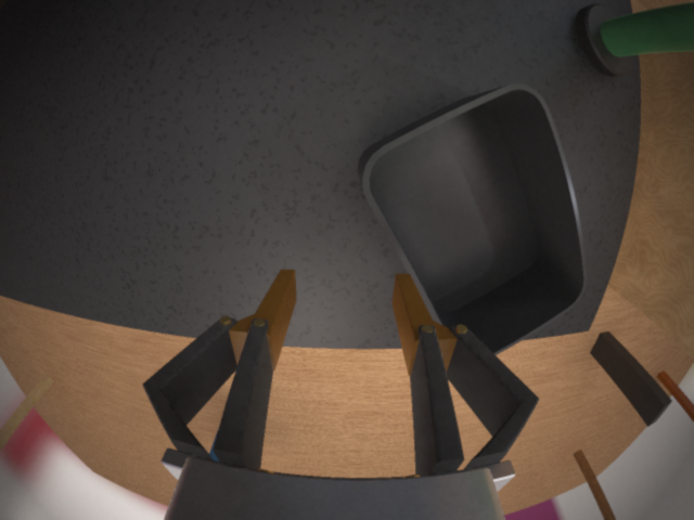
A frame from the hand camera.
**Need to know the nearer one: point (396, 353) or the bin at (483, 213).**
the bin at (483, 213)

**Who's farther from the camera here, point (211, 269) or point (397, 170)?**
point (211, 269)

**Find the depth of point (603, 78).**
approximately 185 millimeters

